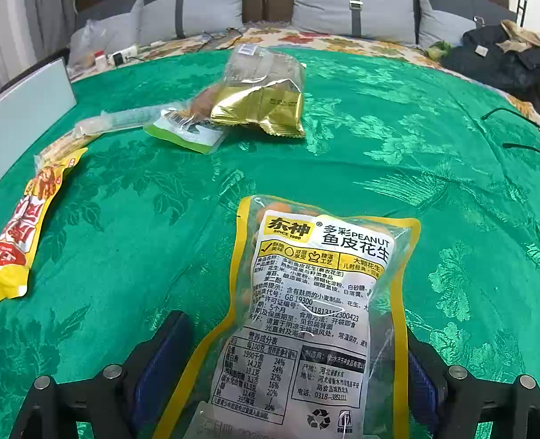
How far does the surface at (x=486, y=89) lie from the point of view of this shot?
around 38.9cm

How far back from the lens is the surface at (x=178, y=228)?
around 15.6cm

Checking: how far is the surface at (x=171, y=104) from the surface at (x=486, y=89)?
around 58.6cm

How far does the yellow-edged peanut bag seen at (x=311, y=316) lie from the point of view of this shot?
around 9.4cm

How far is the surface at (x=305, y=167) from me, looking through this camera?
around 18.7cm

